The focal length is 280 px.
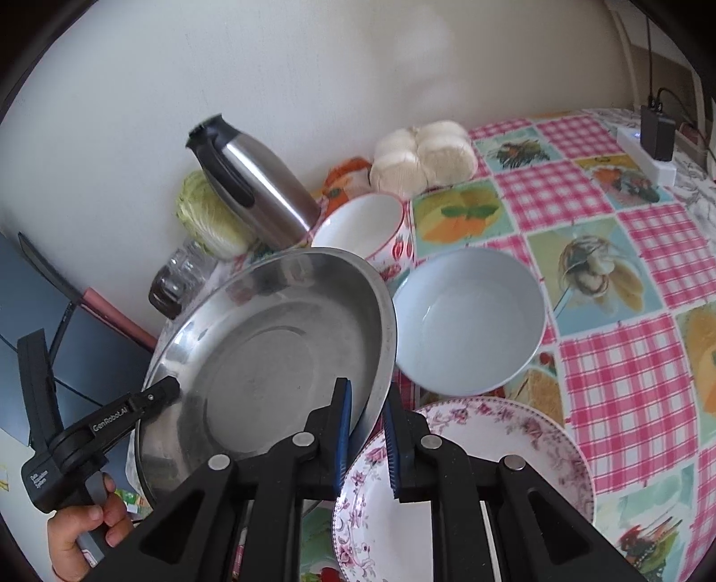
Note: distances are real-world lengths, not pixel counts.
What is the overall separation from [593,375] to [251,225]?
518 millimetres

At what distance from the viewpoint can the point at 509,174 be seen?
0.290 m

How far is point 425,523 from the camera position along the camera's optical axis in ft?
0.497

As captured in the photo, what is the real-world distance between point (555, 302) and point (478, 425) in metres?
0.122

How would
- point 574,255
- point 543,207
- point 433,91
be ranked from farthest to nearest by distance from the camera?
point 433,91
point 543,207
point 574,255

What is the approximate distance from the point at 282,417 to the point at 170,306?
60.8 cm

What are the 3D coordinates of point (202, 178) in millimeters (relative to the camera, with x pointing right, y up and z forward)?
(-305, 260, 412)

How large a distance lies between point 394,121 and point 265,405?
20.62 inches

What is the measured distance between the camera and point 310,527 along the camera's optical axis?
0.190 m

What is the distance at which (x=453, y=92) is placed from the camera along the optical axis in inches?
14.30

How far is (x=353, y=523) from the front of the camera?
16.4 centimetres

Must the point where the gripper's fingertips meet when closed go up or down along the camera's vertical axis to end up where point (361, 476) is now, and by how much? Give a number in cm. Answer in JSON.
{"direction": "down", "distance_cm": 8.4}

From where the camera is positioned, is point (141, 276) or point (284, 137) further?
point (141, 276)

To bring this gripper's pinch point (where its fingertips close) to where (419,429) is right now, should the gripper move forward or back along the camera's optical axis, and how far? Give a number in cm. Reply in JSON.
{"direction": "back", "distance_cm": 4.4}

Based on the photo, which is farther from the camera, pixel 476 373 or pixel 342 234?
pixel 342 234

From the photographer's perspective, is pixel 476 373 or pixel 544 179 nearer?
pixel 476 373

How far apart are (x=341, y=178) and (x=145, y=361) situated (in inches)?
59.25

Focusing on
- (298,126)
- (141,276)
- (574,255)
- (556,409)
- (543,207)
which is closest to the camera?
(556,409)

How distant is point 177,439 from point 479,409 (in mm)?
232

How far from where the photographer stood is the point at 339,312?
0.181m

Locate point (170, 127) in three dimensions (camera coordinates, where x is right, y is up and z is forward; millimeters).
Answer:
(-454, 443, 413)

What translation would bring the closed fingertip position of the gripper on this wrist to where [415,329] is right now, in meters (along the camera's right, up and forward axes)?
(0.039, 0.026, 0.080)

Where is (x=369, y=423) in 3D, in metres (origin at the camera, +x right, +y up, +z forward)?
(0.003, -0.043, 0.103)

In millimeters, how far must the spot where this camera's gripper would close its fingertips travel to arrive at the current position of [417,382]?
49

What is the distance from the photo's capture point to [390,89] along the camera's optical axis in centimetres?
37.8

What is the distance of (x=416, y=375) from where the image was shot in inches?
6.82

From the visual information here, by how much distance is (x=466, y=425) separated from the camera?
174 mm
